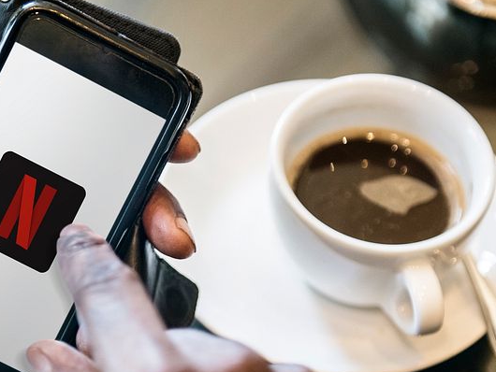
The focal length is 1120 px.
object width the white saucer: 145mm
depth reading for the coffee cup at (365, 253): 419mm
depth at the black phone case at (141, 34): 453mm
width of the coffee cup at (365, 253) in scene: 90mm
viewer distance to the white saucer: 464mm
